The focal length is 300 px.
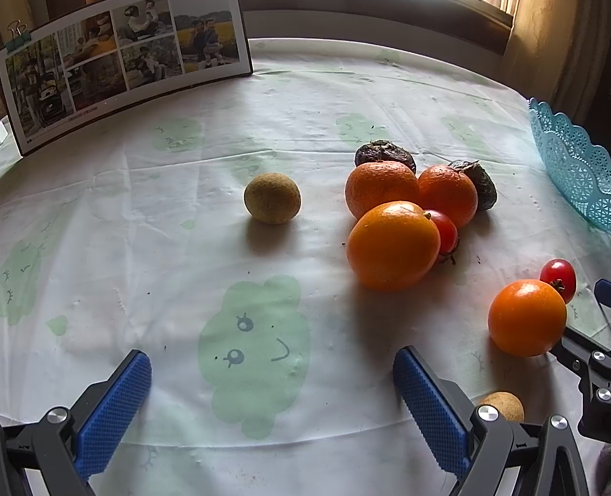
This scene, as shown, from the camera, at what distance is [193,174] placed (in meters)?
0.181

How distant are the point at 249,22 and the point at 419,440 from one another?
778mm

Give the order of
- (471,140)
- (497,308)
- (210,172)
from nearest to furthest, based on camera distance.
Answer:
(497,308)
(210,172)
(471,140)

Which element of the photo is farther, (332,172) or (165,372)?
(332,172)

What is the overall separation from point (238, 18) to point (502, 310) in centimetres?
37.4

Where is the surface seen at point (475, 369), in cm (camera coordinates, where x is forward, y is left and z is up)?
(11.3, -8.1, -5.4)

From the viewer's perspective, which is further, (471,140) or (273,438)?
(471,140)

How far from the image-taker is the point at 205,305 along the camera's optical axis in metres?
0.122

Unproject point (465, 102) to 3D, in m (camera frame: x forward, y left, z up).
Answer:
(0.330, -0.224, 0.200)

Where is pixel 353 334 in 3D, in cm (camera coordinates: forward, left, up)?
(12.0, -2.1, -3.6)

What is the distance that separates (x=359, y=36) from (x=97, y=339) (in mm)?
809

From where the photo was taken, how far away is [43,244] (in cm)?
13.6

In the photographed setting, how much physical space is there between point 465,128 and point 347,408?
11.76 inches

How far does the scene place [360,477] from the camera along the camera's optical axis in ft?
0.272

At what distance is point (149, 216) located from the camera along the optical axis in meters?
0.155

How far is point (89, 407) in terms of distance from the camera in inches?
2.38

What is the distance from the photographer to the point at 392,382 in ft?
0.356

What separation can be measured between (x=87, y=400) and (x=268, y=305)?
0.270 feet

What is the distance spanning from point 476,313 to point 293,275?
9.6 centimetres

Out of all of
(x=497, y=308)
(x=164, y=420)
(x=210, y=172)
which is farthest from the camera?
(x=210, y=172)

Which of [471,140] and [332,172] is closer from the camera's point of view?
[332,172]

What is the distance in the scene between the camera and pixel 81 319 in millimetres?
110

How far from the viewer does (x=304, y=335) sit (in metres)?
0.118
